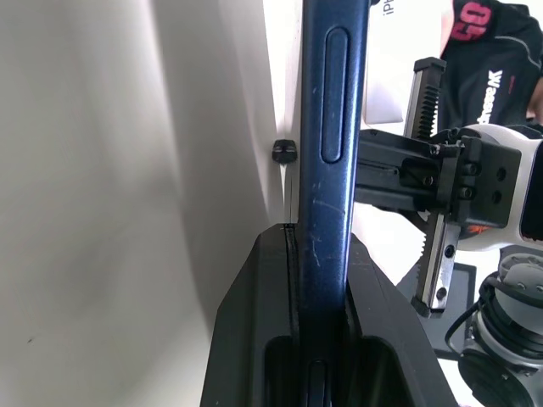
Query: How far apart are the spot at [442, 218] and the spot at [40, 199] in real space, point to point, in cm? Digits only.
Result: 13.9
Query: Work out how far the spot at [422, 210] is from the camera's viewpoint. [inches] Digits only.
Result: 5.7
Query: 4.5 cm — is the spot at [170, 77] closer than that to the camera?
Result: no
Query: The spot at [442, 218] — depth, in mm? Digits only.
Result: 139
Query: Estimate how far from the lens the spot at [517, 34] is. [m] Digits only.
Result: 0.861
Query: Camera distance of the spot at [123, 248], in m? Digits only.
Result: 0.084
